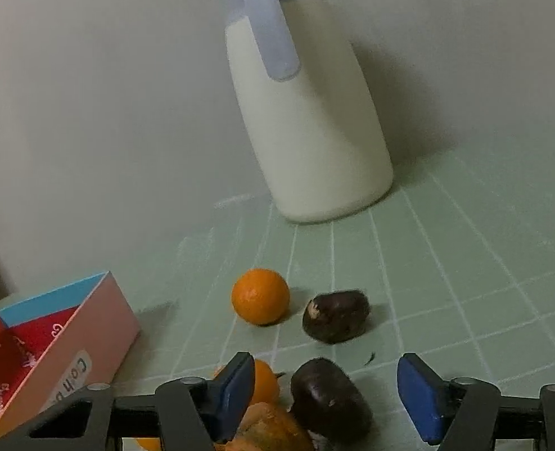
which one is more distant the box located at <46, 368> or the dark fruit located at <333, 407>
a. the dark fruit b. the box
b.
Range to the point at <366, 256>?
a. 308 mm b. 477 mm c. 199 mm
a.
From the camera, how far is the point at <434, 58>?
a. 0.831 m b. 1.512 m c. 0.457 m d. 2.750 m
c.
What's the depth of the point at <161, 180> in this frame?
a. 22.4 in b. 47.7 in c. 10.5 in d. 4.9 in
a.
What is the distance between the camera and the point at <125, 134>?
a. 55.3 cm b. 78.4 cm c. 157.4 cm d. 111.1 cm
a.
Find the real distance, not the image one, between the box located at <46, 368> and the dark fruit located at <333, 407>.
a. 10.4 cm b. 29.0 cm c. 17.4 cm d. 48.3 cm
c.
